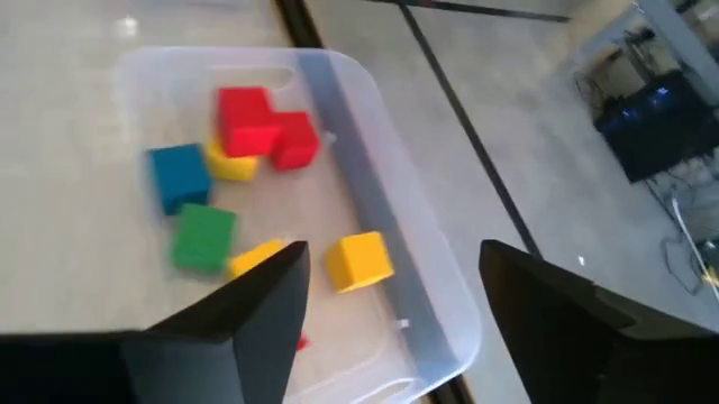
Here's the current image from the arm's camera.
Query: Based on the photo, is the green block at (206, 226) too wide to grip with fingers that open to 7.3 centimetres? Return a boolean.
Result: False
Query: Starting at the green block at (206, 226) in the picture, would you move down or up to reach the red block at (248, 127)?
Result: up
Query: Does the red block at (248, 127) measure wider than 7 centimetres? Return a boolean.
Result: False
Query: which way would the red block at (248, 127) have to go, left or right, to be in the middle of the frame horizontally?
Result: right
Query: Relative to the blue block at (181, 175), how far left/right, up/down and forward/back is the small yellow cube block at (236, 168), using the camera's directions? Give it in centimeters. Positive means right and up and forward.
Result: 2.4, 0.6, 2.3
